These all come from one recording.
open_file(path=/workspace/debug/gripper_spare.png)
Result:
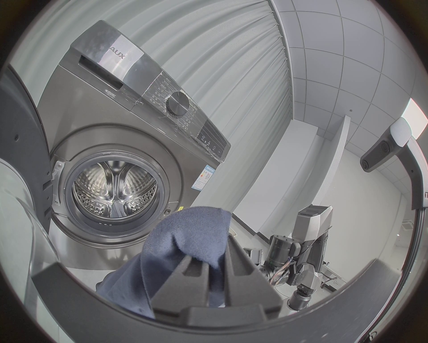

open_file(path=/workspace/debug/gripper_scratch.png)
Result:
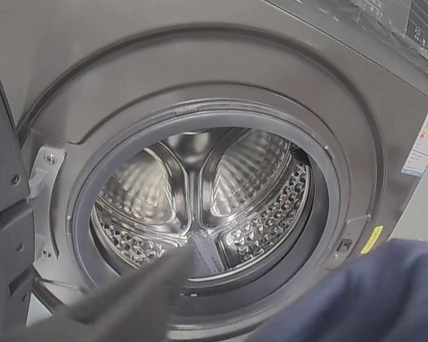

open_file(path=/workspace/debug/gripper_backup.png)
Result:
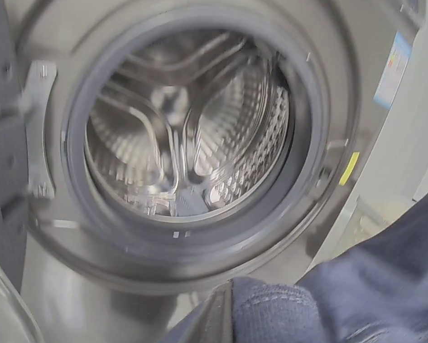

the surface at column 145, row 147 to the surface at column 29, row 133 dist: 0.353 m.
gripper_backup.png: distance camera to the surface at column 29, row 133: 0.189 m.
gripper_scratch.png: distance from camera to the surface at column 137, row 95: 0.229 m.
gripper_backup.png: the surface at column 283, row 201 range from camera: 0.349 m.
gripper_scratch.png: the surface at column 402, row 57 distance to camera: 0.241 m.
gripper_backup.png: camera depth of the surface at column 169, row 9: 0.181 m.
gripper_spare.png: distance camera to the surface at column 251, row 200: 2.444 m.
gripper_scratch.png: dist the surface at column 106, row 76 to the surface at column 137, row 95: 0.031 m.
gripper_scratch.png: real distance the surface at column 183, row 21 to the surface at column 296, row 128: 0.150 m.
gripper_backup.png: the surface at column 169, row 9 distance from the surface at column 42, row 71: 0.125 m.
